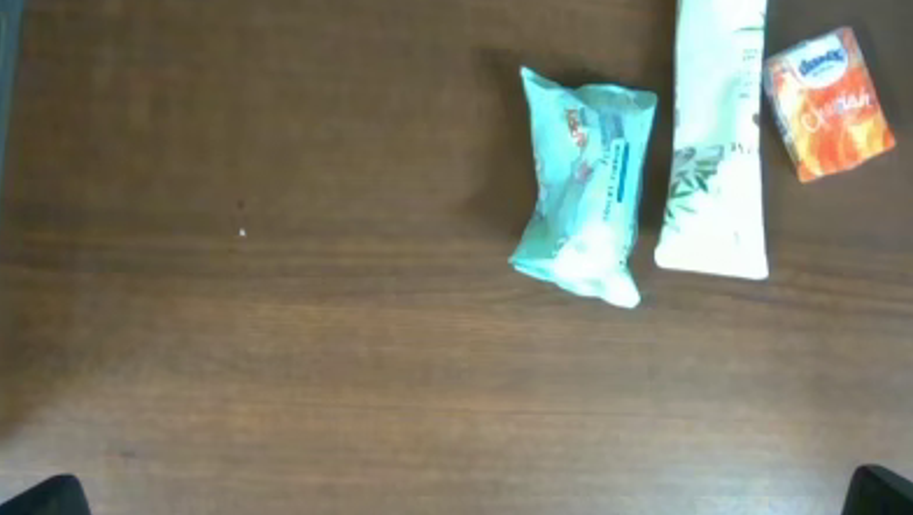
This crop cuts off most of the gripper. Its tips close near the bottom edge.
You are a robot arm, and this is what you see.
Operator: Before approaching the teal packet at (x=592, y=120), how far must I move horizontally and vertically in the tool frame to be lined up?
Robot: right by 0.061 meters; down by 0.041 meters
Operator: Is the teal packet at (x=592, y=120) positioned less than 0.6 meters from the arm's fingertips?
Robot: yes
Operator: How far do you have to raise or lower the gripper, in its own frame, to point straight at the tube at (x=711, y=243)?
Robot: down by 0.104 meters
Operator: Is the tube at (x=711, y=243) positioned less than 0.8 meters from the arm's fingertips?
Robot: yes
